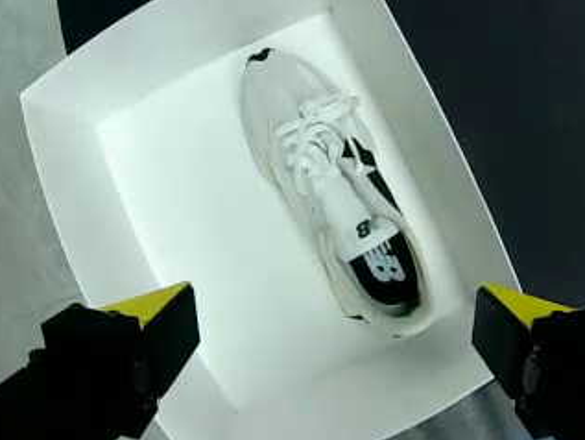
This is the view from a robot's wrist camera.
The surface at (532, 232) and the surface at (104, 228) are 46.3 centimeters apart.
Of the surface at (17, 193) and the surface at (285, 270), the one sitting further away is the surface at (17, 193).
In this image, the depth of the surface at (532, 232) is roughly 39.9 centimeters.
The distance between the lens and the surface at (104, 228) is 34.4 centimeters.
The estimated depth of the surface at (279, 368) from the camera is 41.3 centimeters.
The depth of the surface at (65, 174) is 30.5 centimeters.
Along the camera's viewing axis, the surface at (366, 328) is 40.9 centimeters out.
